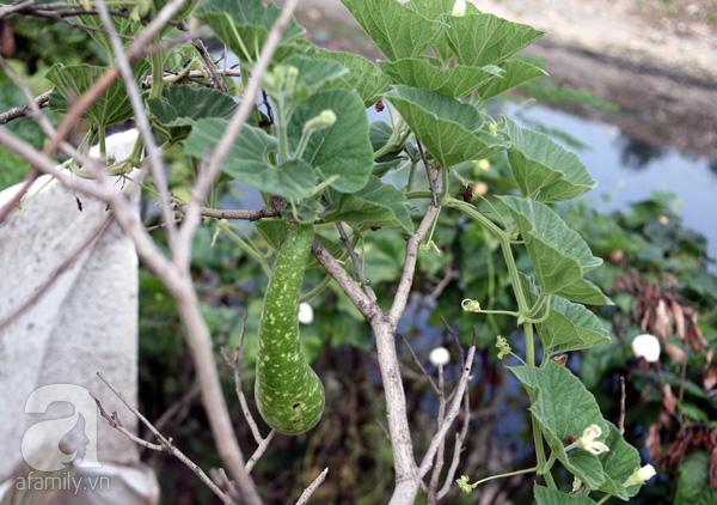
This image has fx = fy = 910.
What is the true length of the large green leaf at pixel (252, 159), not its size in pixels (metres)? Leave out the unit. 0.16
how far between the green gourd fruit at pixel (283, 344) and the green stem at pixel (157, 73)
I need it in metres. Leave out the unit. 0.40
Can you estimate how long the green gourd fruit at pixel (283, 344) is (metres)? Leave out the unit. 0.28
